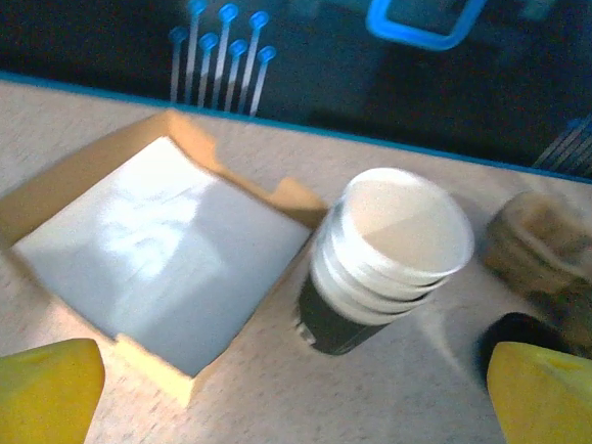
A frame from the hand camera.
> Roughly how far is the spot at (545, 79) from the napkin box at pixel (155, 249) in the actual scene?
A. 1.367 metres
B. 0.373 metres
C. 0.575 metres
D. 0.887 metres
C. 0.575 metres
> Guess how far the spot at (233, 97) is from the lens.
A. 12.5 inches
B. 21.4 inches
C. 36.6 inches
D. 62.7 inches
B. 21.4 inches
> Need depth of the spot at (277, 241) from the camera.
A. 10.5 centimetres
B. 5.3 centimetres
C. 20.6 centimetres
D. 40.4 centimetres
D. 40.4 centimetres
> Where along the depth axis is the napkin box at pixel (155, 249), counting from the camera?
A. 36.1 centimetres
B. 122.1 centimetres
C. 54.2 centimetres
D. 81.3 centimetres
A. 36.1 centimetres
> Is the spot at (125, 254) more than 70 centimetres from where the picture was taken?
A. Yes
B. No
B. No
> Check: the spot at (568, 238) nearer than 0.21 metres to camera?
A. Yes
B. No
B. No
